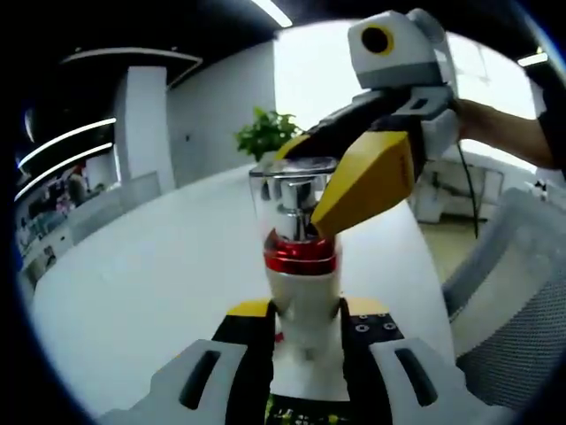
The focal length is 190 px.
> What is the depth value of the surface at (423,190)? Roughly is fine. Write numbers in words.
Six feet.
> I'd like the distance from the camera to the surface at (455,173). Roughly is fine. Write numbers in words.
Five feet.
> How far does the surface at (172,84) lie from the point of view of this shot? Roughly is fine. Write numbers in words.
Seven feet.
